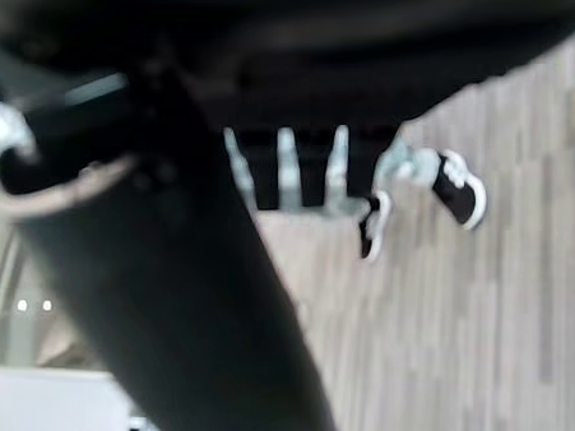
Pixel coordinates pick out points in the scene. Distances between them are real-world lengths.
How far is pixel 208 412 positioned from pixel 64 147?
50 millimetres

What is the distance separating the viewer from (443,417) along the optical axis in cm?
95.2

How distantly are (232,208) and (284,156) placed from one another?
80mm

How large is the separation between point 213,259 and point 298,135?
2.93 inches

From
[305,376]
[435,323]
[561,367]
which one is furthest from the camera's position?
[435,323]

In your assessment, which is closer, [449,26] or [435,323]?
[449,26]

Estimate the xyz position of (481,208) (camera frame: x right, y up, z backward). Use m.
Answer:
(0.508, 0.018, -0.979)

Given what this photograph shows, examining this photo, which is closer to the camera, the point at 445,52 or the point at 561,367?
the point at 445,52

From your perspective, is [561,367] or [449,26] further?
[561,367]

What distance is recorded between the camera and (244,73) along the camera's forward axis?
7.0 centimetres

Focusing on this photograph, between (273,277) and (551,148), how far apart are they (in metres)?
1.03

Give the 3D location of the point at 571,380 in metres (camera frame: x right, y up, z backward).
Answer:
(0.572, -0.332, -0.738)

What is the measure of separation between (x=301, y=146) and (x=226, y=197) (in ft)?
0.24

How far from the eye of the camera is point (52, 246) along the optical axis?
0.06 meters

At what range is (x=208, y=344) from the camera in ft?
0.21

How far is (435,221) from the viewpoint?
1.09m

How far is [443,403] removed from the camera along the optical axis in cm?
96.0

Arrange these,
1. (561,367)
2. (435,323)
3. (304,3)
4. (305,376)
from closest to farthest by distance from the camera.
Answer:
(304,3) → (305,376) → (561,367) → (435,323)

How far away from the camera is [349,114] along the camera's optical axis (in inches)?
3.61

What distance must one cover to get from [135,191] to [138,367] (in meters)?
0.03

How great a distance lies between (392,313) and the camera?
1.15 meters

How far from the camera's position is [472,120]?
1.07m

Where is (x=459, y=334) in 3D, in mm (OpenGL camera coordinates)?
(444, -307, -962)
